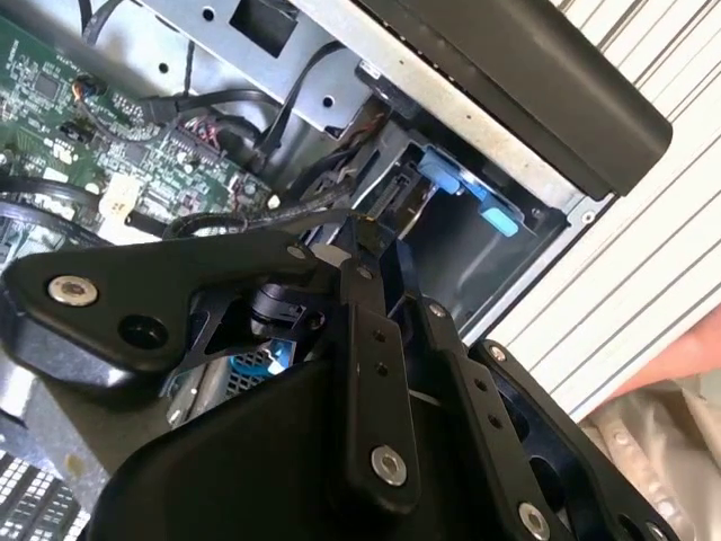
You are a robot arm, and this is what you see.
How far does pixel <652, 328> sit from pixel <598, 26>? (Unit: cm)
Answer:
Taking depth into account, pixel <598, 26> and pixel <652, 328> are 27.0 centimeters apart.
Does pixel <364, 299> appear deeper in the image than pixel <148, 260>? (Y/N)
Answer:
Y
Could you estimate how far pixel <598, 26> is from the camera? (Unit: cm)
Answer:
The camera sees pixel <598, 26> at a depth of 29.0 centimeters.
